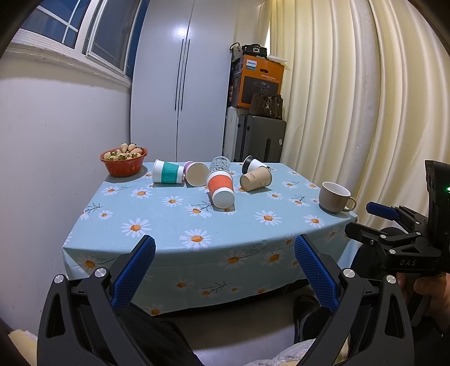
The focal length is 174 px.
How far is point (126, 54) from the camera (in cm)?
102.7
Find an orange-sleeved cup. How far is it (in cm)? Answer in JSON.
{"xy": [221, 189], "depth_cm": 41.4}
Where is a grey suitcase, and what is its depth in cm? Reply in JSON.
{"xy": [260, 138], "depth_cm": 143.6}
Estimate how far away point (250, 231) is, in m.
0.363
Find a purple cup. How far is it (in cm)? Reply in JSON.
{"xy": [195, 174], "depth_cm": 51.8}
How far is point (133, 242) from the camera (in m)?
0.287
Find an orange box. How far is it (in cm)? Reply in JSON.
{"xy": [258, 82], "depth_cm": 140.7}
